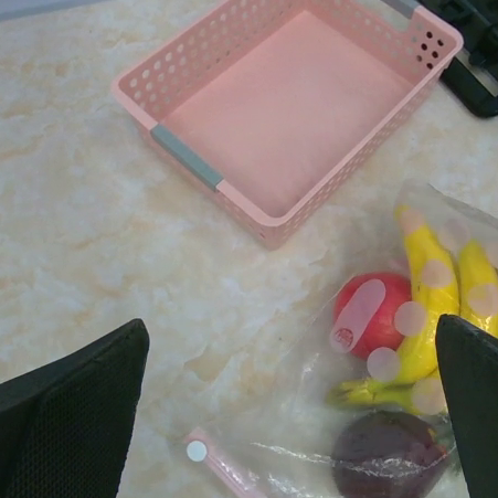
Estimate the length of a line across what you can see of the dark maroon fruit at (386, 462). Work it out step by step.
True size ≈ 8.4 cm
Opposite edges: (339, 490), (434, 435)
Size in pixels = sqrt((434 - 339)^2 + (490 - 435)^2) = 110 px
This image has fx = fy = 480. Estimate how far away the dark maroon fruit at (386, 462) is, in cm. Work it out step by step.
Distance from the camera = focal length * true size / size in pixels = 480 * 8.4 / 110 = 36.7 cm
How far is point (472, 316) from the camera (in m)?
0.344
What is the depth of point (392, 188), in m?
0.505
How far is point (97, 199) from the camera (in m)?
0.477
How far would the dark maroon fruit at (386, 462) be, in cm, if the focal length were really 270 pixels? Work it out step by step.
Distance from the camera = focal length * true size / size in pixels = 270 * 8.4 / 110 = 20.6 cm
